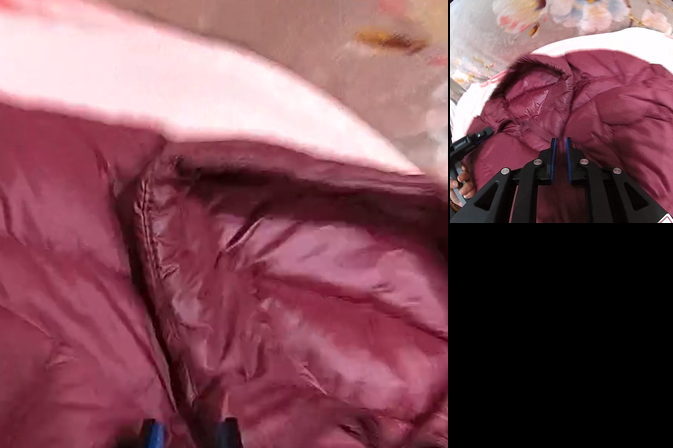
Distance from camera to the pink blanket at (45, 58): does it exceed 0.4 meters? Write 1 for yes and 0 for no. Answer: 0
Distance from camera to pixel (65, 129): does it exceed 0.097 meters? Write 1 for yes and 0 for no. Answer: 1
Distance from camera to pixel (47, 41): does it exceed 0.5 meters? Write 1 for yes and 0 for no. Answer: 0
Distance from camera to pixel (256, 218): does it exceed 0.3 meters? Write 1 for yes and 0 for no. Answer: 0
